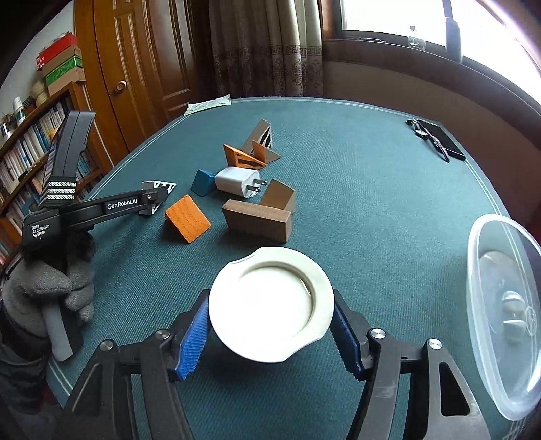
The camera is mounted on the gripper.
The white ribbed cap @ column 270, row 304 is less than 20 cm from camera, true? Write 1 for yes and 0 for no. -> 1
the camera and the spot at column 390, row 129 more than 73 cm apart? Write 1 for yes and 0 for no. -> 0
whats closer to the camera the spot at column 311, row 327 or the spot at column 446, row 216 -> The spot at column 311, row 327, it seems.
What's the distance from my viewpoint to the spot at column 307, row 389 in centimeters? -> I'd say 10.4 cm.
